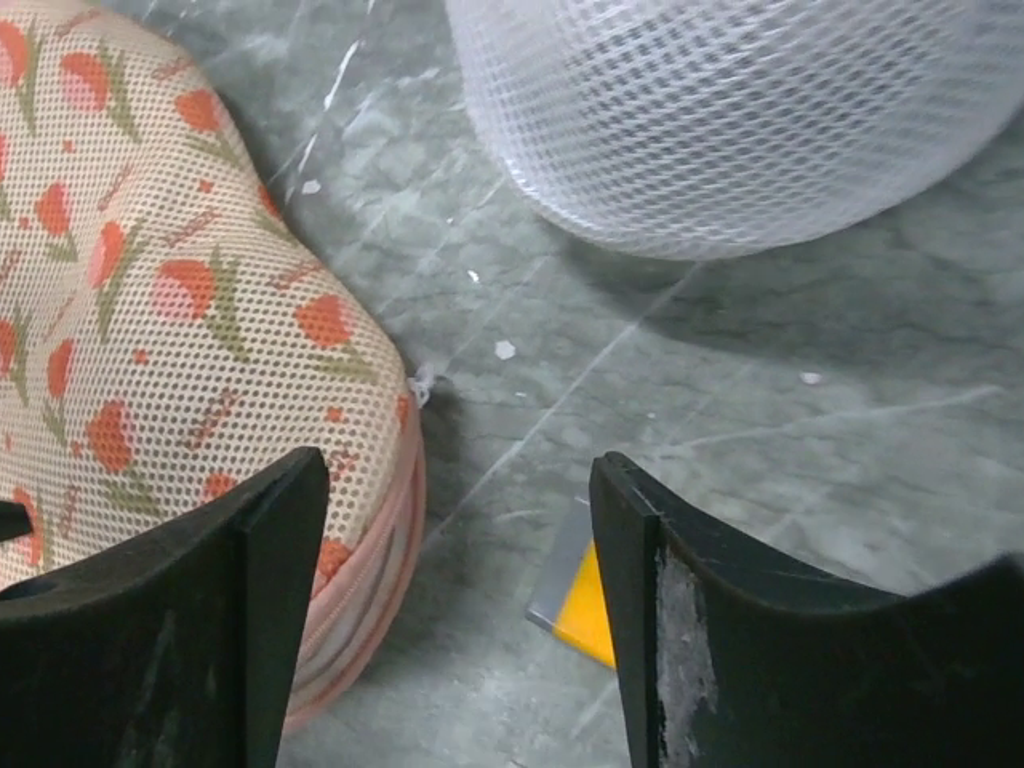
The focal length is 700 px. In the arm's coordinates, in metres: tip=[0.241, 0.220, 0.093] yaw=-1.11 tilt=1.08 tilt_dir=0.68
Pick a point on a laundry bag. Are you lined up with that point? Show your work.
Laundry bag: at (106, 324)
Going straight down, the gripper lands at: (567, 479)
Offset right in the picture ≈ -0.143 m
Offset up in the picture ≈ 0.052 m
Picture right, in the arm's axes = (cos(yaw), sin(yaw)) = (cos(-1.11), sin(-1.11)) = (0.445, -0.896)
Picture up, in the arm's axes = (-sin(yaw), cos(yaw)) = (0.896, 0.445)
Move = offset right × picture right + offset up × picture up = -0.143 × (0.445, -0.896) + 0.052 × (0.896, 0.445) = (-0.017, 0.151) m
Target = tip + move = (0.241, 0.220) + (-0.017, 0.151) = (0.224, 0.371) m
Distance to move = √((-0.017)² + 0.151²) = 0.152 m
Lined up (within 0.02 m)? 0.152 ≥ 0.02, so no
